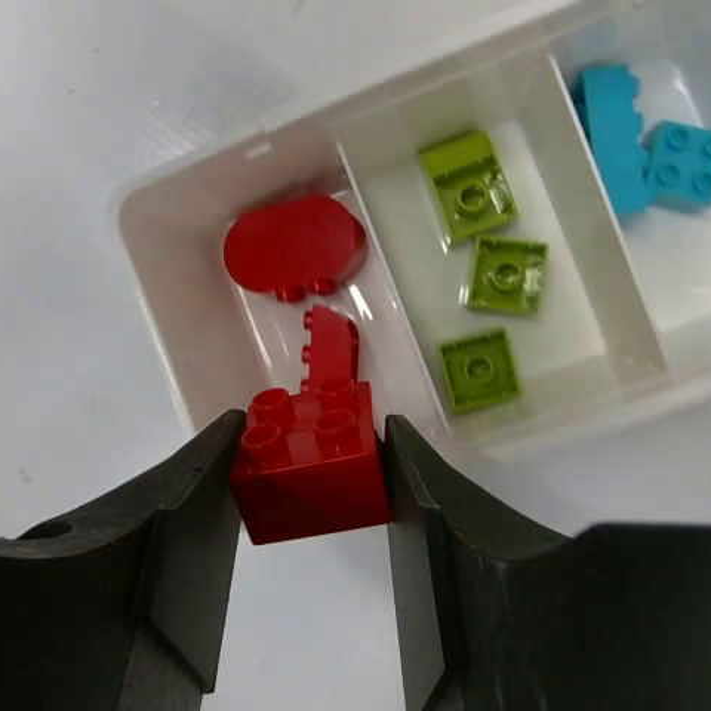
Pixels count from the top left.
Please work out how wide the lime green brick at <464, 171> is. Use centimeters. 3.1 cm
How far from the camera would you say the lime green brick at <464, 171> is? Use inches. 10.3 in
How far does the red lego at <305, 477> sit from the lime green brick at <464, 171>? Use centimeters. 19.1 cm
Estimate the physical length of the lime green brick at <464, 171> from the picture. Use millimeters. 45 mm
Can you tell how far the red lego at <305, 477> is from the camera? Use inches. 4.7 in
